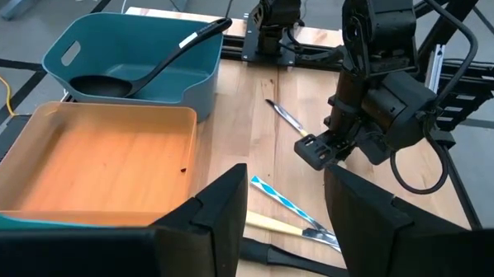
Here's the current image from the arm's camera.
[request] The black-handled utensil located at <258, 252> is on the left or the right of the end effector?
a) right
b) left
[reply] b) left
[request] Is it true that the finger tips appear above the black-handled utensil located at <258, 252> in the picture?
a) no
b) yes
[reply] b) yes
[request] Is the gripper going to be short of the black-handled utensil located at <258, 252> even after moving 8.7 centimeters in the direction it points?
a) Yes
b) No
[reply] a) Yes
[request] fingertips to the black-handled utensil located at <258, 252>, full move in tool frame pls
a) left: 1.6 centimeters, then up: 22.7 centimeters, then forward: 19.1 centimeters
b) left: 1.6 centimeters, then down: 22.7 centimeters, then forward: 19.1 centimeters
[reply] b) left: 1.6 centimeters, then down: 22.7 centimeters, then forward: 19.1 centimeters
